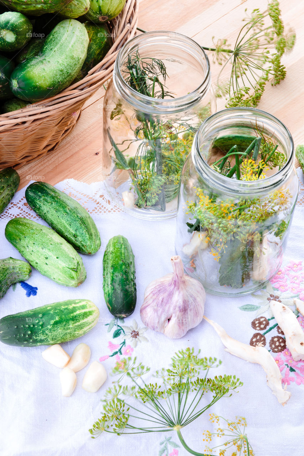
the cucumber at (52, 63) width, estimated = 1.5 inches
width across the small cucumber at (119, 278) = 1.1 inches
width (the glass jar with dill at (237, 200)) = 3.9 inches
